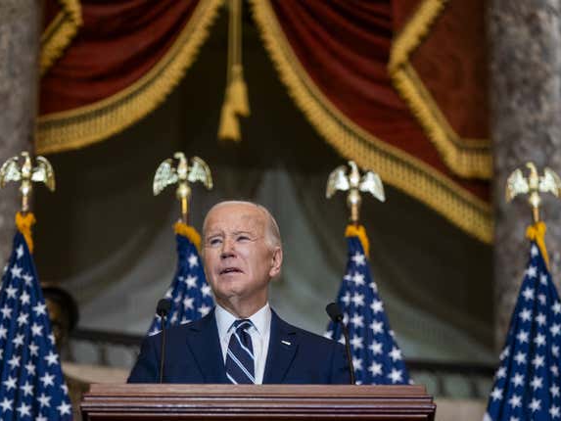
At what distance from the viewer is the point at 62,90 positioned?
1213 centimetres

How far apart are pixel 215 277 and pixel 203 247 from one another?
0.80ft

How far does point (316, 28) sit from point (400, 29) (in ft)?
1.53

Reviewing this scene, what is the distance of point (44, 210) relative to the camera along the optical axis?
16553 millimetres

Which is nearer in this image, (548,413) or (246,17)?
(548,413)

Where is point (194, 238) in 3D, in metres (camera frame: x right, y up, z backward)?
(-0.39, -0.13, -10.54)

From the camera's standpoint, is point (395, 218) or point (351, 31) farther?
point (395, 218)

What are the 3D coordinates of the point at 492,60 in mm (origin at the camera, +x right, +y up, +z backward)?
(1143, 809, -12546)

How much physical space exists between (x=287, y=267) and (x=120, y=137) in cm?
159

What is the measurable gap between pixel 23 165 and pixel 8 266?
55 centimetres

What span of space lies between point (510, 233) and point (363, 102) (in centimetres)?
126

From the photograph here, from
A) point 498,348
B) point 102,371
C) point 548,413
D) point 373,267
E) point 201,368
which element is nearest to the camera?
point 201,368

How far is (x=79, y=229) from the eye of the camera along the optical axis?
55.6 feet

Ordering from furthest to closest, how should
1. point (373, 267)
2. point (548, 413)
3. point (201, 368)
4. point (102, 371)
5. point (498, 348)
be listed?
point (373, 267) → point (102, 371) → point (498, 348) → point (548, 413) → point (201, 368)

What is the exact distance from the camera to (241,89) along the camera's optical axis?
12.5 meters

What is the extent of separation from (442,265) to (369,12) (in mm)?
5290

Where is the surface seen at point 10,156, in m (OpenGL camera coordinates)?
(-1.28, 0.26, -11.01)

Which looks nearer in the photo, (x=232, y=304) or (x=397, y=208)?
(x=232, y=304)

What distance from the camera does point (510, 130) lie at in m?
12.1

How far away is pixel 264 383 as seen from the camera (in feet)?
21.9

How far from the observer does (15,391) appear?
938 cm

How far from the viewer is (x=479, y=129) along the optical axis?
12.6 meters

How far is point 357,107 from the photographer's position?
12.6 metres
